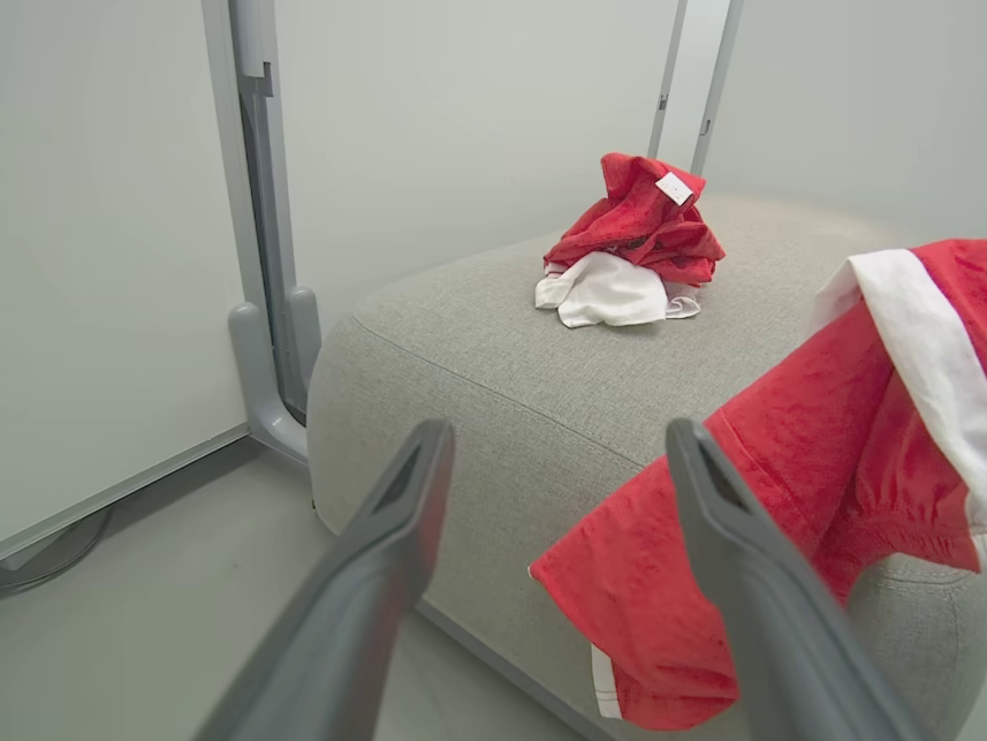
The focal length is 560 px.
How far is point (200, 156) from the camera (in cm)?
56.5
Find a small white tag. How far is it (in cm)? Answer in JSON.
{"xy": [668, 183], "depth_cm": 42.7}
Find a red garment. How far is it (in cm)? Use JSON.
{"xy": [638, 226], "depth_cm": 44.2}
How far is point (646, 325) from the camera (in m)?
0.46
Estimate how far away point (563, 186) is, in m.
1.18
